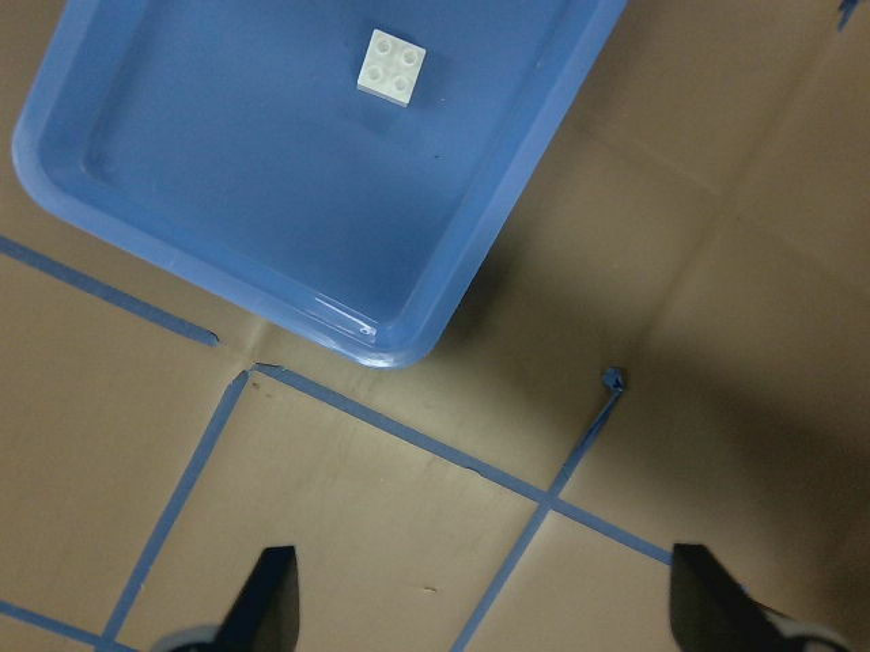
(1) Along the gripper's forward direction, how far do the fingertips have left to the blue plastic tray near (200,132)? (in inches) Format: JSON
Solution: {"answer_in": 9.6}
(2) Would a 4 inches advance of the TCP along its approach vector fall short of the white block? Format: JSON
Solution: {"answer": true}
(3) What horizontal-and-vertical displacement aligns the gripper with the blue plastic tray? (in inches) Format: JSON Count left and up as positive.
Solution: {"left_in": 6.3, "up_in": 6.0}
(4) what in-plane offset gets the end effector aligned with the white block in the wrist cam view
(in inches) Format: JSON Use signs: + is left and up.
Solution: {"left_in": 1.6, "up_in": 7.5}
